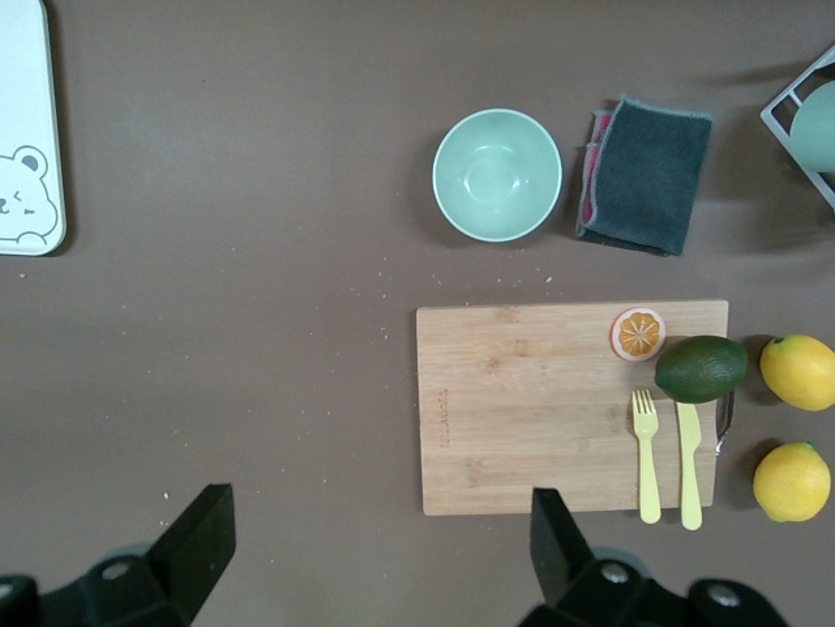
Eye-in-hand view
Q: If this photo were flipped top to bottom, which half would the orange slice seen at x=639, y=332 appear in, left or right?
A: Right.
Q: With the green bowl seen at x=497, y=170 in the right hand and the orange slice seen at x=639, y=332 in the left, each pinched across its width, which hand has the larger gap between its fingers, left arm or right arm?
A: Right arm.
Q: Suppose a life-size photo of the green bowl seen at x=497, y=170 is scaled to the real-world size of the orange slice seen at x=639, y=332. Does it get enlarged?
A: No.
Q: For the orange slice seen at x=639, y=332 to come early in a sideways sweep across the picture, which side should the sweep start on, right or left?
A: Right.
